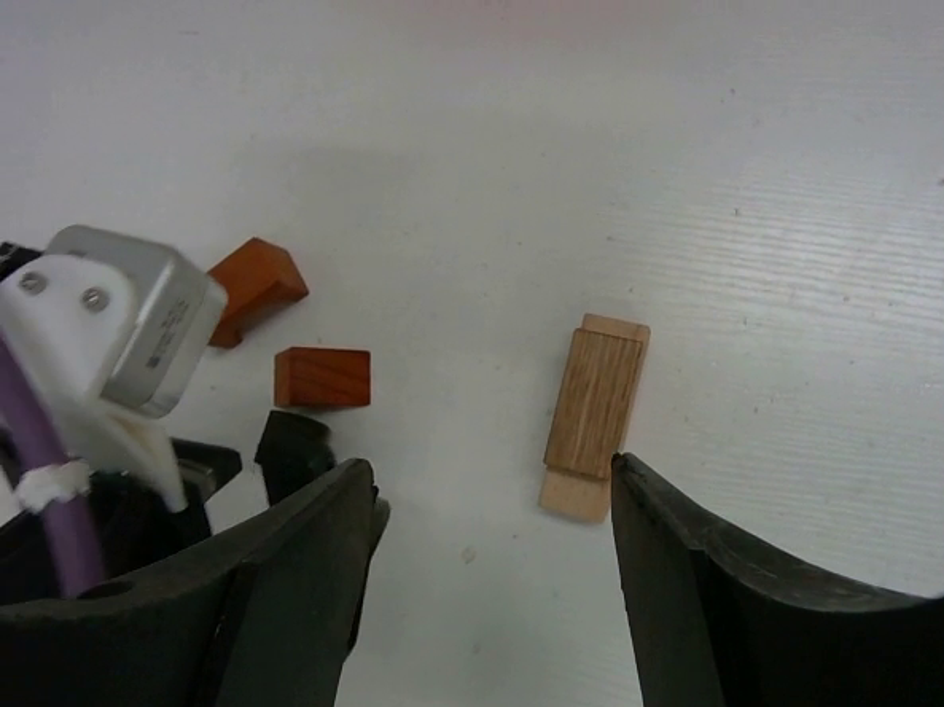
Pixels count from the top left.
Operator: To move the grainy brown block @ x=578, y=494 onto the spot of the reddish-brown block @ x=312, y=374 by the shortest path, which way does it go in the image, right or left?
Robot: left
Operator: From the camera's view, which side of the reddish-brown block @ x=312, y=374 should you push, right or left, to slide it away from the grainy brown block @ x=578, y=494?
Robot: right
